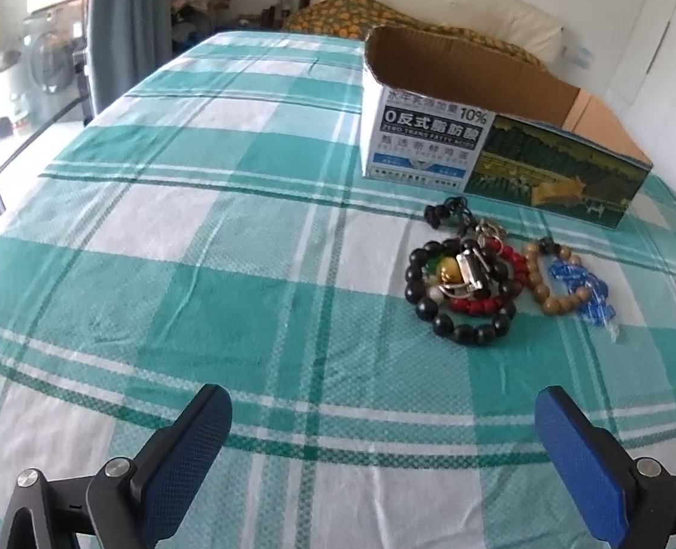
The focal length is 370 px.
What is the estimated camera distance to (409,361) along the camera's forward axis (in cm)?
18.4

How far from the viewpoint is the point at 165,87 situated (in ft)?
1.295

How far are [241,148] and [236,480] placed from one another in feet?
0.860

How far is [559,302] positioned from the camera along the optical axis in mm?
216

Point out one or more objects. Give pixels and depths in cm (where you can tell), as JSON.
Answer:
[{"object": "black bead bracelet", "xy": [442, 325]}, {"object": "open cardboard box", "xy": [497, 126], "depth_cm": 24.6}, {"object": "plaid cloth", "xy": [205, 245], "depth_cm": 22.2}, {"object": "tan wooden bead bracelet", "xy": [555, 279]}]

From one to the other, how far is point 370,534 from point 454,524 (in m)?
0.037

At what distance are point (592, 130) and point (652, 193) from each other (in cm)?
18.3

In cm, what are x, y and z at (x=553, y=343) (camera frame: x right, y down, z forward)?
(13.5, 4.4, 20.1)

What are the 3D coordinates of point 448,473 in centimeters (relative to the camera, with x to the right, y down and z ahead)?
(4.8, 9.0, 14.5)

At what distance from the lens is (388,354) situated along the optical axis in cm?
18.6

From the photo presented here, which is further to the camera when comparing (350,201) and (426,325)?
(350,201)

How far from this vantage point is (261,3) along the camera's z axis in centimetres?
197.9

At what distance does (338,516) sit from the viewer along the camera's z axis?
0.423 ft

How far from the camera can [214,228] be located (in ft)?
0.763

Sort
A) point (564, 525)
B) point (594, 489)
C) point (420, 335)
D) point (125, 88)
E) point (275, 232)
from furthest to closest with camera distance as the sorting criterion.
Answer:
point (125, 88) → point (275, 232) → point (420, 335) → point (564, 525) → point (594, 489)

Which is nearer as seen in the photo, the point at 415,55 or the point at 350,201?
the point at 350,201

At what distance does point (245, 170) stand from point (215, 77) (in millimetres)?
248

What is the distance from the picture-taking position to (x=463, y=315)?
20.8 cm
